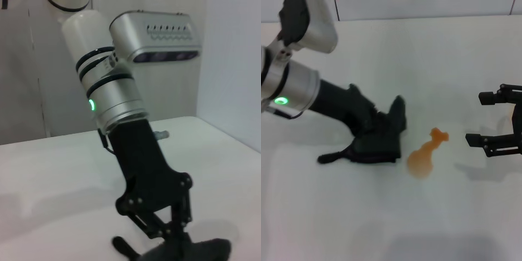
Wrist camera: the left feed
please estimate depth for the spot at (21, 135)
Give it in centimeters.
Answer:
191.5 cm
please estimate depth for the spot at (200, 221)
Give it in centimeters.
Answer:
47.5 cm
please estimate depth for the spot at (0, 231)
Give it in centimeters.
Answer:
45.9 cm
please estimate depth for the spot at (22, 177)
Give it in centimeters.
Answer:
58.6 cm
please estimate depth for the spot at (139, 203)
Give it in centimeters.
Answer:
31.4 cm
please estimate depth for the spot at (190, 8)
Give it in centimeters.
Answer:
107.9 cm
